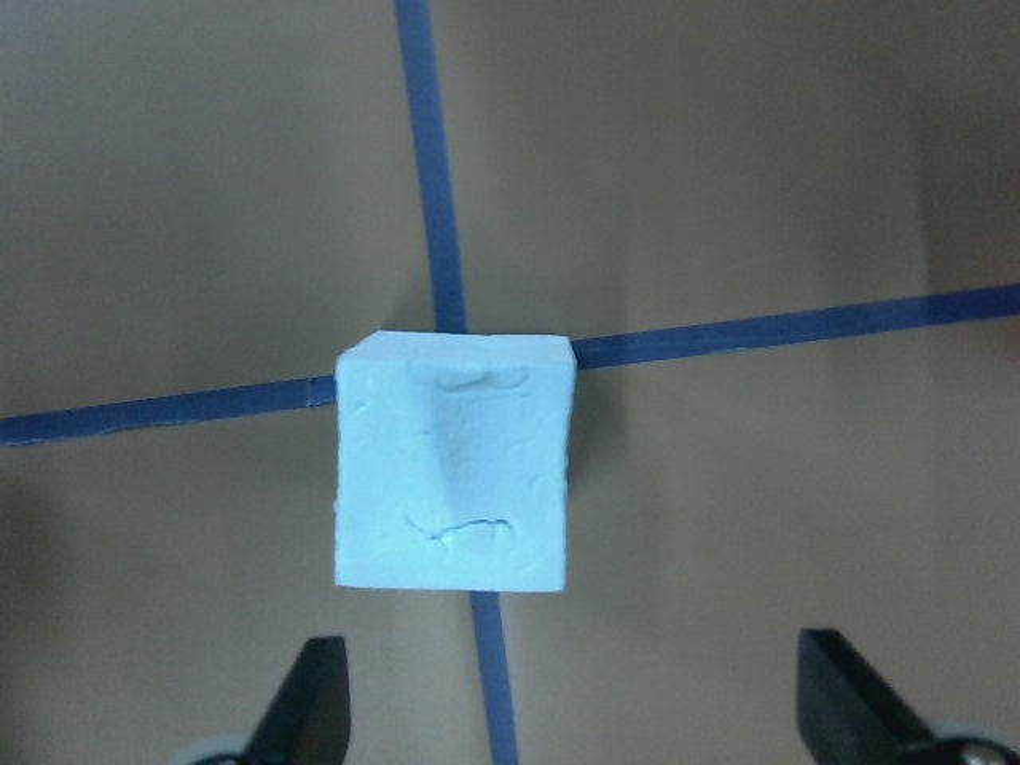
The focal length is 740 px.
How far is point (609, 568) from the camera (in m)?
0.250
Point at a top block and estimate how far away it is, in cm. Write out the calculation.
Location: (455, 421)
Edge pixels: (339, 459), (564, 464)
Size in pixels = √((564 − 339)² + (464 − 459)²) = 225 px
True size ≈ 5.6 cm
Distance from the camera = focal length × true size ÷ size in pixels = 740 × 5.6 ÷ 225 = 18.4 cm
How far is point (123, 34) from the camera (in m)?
0.229
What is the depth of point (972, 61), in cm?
22.0
